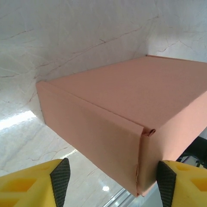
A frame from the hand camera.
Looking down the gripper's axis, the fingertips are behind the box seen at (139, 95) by 3 centimeters.
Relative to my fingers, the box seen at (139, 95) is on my right.
